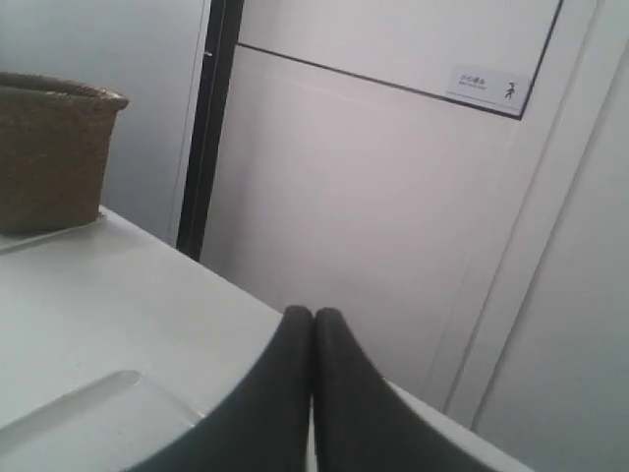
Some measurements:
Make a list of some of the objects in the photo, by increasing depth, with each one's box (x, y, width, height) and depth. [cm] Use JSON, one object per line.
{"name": "clear plastic tray", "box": [0, 371, 201, 101], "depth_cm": 49.9}
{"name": "brown woven basket", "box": [0, 73, 129, 161], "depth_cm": 76.9}

